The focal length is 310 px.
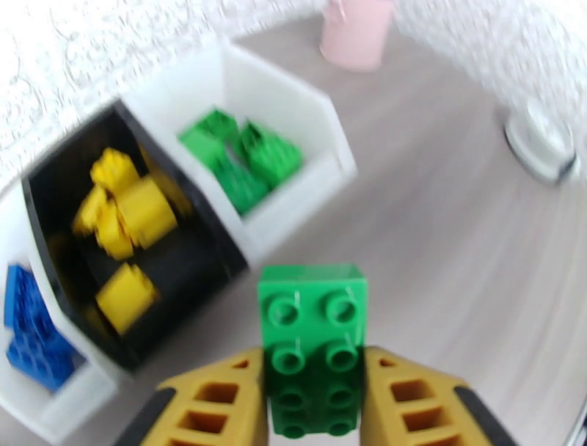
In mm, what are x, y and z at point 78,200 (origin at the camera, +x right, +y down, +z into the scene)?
(-220, -12, 226)

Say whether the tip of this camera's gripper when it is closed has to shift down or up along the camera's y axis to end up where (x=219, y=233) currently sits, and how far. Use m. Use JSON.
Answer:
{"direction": "up", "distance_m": 0.035}

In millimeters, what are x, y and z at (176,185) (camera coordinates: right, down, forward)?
(-82, -17, 178)

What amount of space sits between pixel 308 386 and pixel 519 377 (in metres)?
0.25

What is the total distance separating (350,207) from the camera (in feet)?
0.89

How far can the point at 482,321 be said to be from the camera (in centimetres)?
22.8

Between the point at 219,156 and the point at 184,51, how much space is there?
0.877 feet

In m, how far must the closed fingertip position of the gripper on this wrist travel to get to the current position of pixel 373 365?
0.02

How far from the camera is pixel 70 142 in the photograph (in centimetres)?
18.7

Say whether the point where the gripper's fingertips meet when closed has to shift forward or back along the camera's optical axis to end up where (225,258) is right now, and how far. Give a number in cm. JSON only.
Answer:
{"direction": "forward", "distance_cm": 10.4}

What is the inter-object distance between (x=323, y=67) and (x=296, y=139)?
17.2 cm

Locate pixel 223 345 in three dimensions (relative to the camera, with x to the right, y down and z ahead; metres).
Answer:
(-0.062, 0.097, 0.203)

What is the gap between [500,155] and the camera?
338 millimetres

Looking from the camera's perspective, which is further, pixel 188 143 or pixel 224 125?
pixel 224 125

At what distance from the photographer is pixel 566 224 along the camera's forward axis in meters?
0.30

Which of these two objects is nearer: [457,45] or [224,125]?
[224,125]

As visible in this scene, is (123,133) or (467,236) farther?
(467,236)

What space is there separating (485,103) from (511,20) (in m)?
0.19

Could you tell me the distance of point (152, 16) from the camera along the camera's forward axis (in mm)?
300

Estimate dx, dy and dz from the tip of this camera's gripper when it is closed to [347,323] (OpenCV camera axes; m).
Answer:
(0.009, -0.017, -0.009)

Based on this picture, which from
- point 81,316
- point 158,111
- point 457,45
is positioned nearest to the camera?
point 81,316

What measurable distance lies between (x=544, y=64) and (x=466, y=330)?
1.550 ft

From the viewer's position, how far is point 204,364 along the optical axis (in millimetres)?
194

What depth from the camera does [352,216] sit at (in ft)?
0.88

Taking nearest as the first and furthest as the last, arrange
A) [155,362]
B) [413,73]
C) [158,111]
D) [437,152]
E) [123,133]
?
[155,362] → [123,133] → [158,111] → [437,152] → [413,73]

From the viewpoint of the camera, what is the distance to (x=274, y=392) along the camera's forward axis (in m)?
0.08

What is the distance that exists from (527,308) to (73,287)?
389mm
